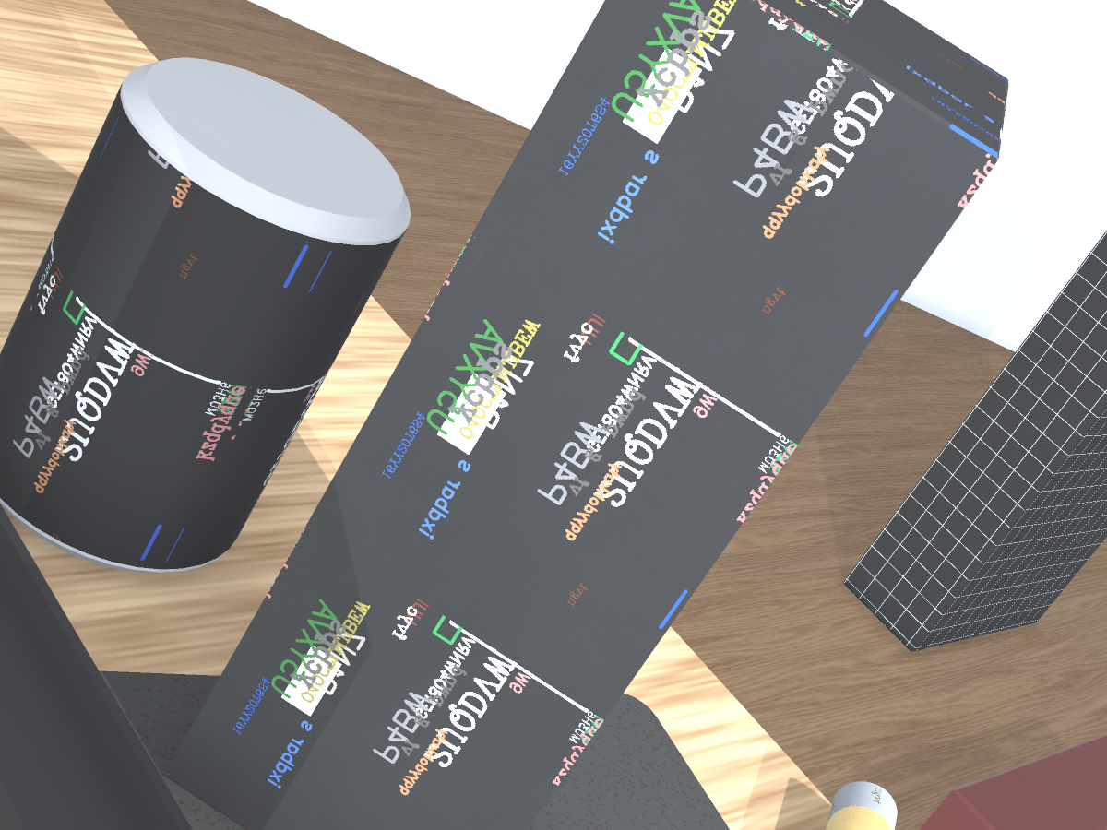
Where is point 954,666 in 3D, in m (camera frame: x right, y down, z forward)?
(0.626, 0.393, 2.825)

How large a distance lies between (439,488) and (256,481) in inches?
4.42

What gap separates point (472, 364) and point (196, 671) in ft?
0.440

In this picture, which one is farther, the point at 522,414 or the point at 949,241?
the point at 949,241

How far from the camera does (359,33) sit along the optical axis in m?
3.737

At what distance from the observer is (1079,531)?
291.3cm

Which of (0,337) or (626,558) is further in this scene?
(0,337)

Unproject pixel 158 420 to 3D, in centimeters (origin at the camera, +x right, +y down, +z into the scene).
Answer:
(-9.2, 0.1, 42.1)

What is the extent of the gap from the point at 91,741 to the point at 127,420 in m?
0.077

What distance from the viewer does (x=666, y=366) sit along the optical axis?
0.332 metres

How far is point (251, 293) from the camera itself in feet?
1.336

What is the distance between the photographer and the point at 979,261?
4251mm

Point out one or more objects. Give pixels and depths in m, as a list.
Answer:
- can (187,314): 0.408 m

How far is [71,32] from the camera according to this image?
70.2 centimetres

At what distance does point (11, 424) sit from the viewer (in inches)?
17.11

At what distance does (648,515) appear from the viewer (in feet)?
1.127

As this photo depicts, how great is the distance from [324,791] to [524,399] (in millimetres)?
103

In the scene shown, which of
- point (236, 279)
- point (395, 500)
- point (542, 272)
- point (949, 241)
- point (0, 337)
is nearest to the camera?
point (542, 272)
